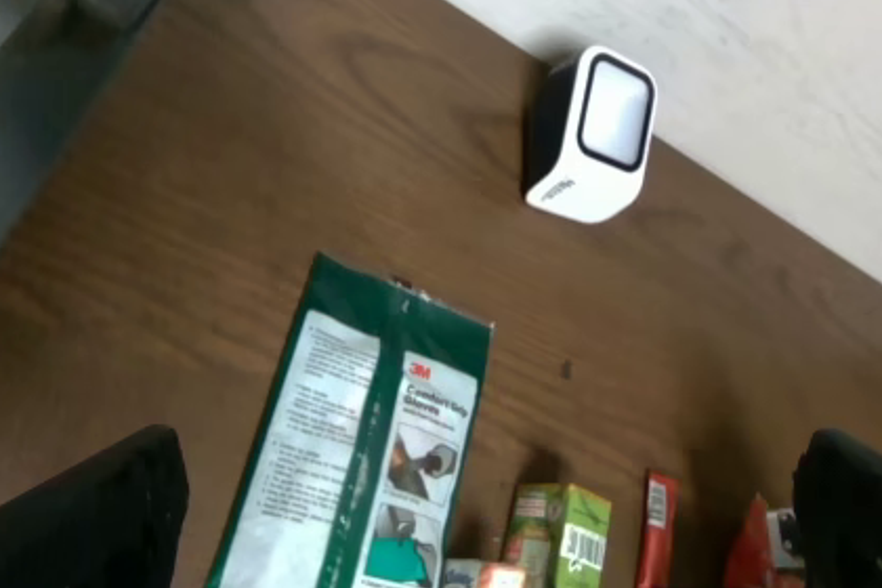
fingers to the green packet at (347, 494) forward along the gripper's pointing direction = 21 cm
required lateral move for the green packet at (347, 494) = left
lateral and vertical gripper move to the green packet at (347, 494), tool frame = left 8 cm / down 24 cm
